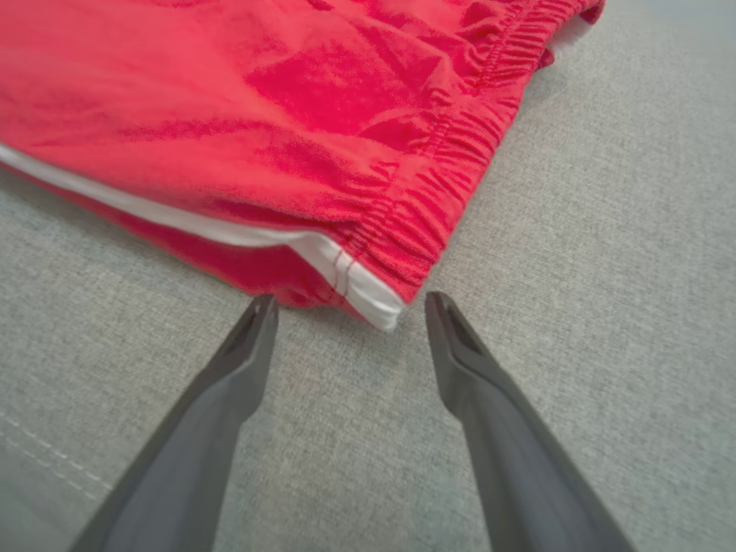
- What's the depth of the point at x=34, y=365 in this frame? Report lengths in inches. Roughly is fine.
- 4 inches from the camera.
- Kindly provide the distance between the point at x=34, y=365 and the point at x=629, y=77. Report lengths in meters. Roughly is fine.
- The distance is about 0.29 meters.
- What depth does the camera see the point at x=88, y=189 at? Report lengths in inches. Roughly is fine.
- The depth is 4 inches.
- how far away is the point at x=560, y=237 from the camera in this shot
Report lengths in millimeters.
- Roughly 138 millimeters from the viewpoint.
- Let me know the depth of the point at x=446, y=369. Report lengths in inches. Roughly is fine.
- Depth: 3 inches.
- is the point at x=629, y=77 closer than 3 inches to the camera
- no
